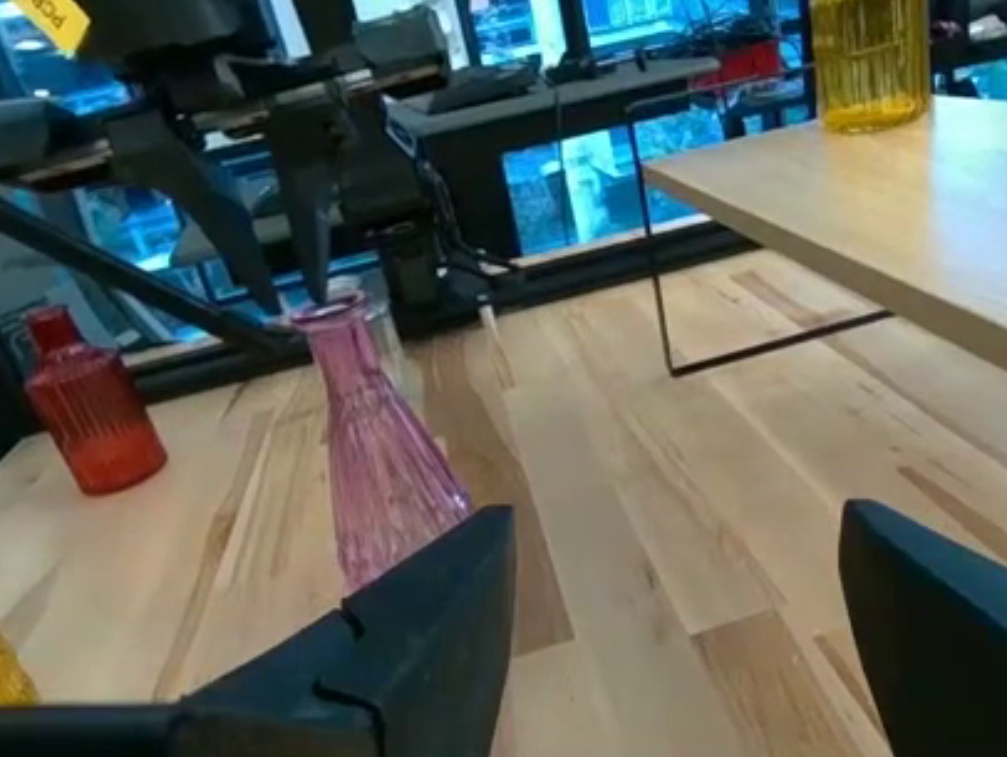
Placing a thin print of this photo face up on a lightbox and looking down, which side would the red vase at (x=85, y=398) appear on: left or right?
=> Left
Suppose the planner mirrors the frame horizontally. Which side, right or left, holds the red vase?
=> Right
